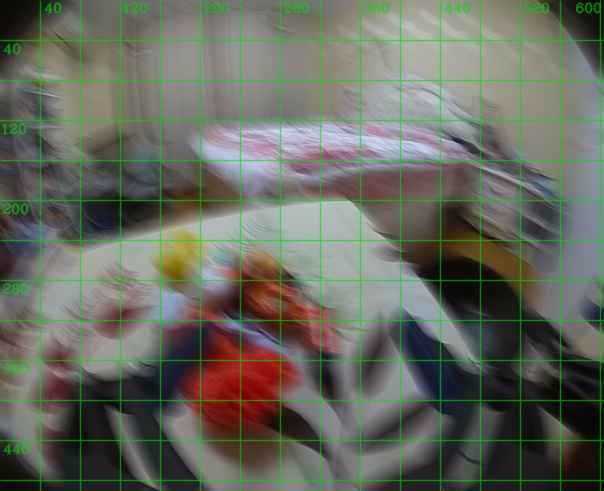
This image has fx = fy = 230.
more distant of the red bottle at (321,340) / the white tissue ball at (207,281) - the white tissue ball
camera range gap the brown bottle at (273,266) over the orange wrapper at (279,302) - 6.6 centimeters
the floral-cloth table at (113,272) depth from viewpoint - 30.4 centimeters
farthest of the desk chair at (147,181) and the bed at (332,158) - the desk chair
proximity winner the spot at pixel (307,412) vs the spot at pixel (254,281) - the spot at pixel (307,412)
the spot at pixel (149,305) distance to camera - 24.2 centimeters
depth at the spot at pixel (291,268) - 29.7 centimeters
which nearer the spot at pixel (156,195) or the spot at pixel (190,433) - the spot at pixel (190,433)
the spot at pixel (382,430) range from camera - 13.1 centimeters
